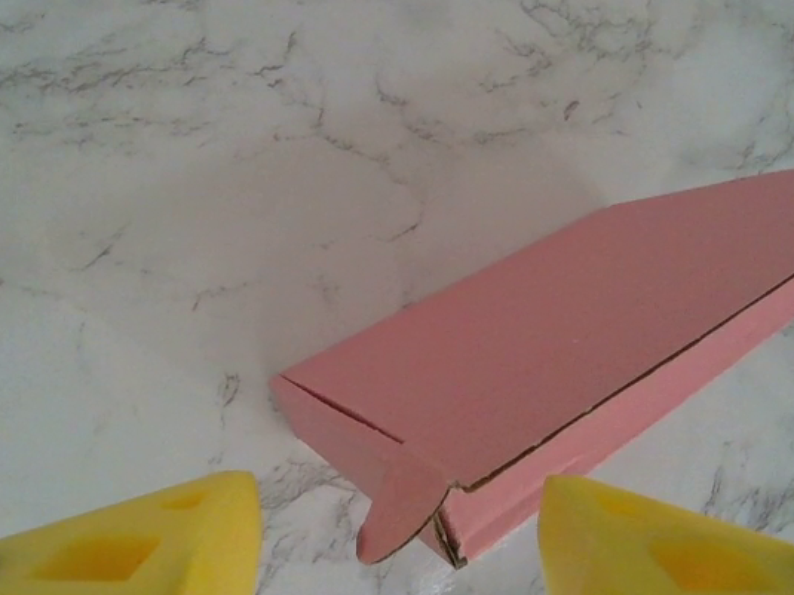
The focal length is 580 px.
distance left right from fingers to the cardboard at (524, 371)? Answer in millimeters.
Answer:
31 to the right
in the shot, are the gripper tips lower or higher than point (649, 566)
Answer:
higher
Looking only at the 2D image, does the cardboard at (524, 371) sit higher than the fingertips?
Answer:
yes
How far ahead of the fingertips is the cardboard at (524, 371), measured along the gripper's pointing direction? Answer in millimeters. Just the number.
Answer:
57
